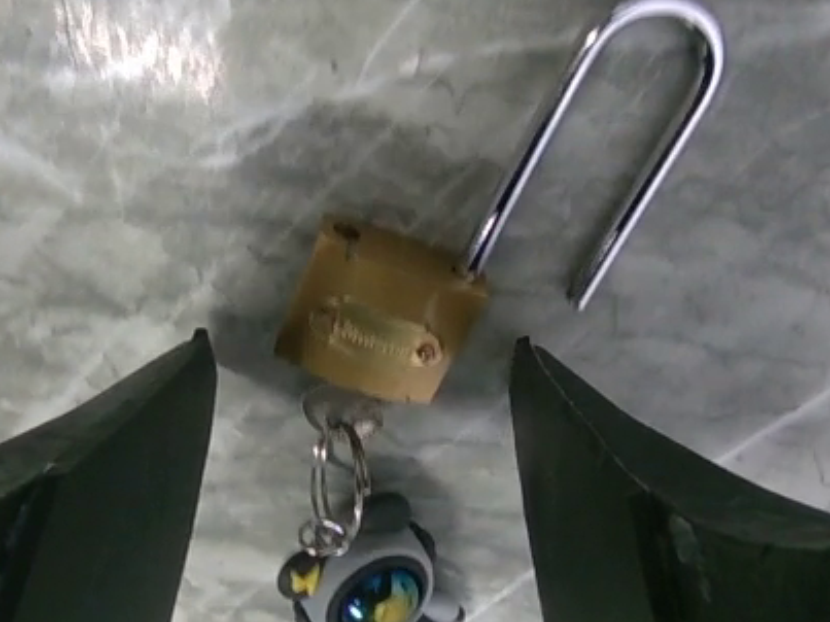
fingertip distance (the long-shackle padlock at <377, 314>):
18 millimeters
